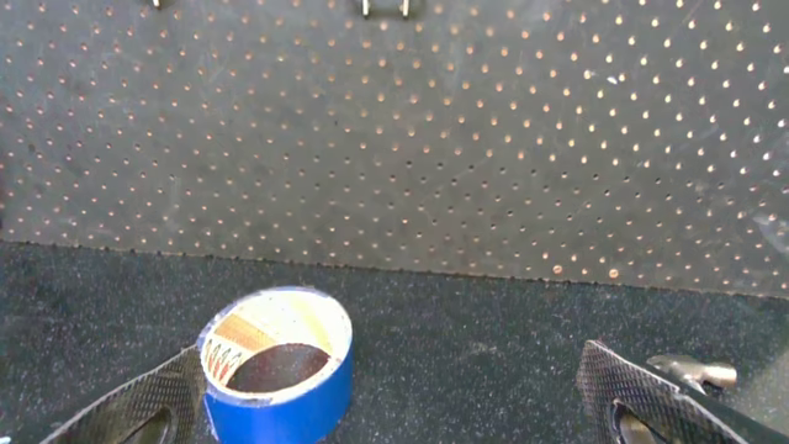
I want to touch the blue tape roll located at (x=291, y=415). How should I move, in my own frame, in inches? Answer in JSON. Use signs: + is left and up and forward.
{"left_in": 2.1, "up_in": -4.3, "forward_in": 2.4}
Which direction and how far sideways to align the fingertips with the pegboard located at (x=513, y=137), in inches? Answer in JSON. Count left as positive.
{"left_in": -3.6}
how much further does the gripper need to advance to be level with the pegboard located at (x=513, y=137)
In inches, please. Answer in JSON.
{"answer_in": 9.5}
